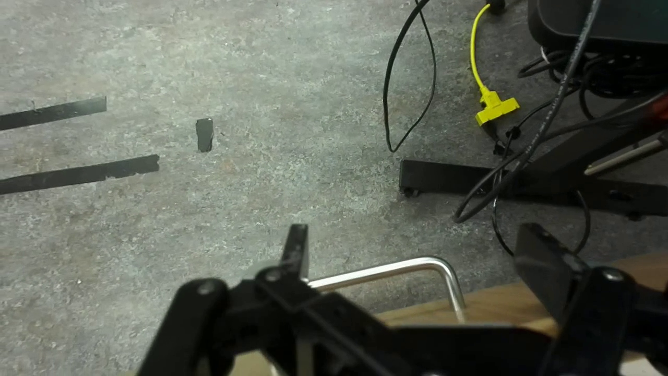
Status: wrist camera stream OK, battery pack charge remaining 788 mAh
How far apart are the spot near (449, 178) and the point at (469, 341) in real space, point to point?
88.8 centimetres
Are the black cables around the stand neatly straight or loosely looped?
They're loosely looped and tangled.
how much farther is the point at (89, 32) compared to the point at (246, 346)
103.6 centimetres
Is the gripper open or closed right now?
The gripper is open, with its fingers spread apart.
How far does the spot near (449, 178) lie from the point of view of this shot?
94.1 centimetres
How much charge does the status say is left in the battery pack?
788 mAh
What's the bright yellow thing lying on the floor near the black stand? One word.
Cord
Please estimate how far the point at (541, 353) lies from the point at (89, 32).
141.6 centimetres
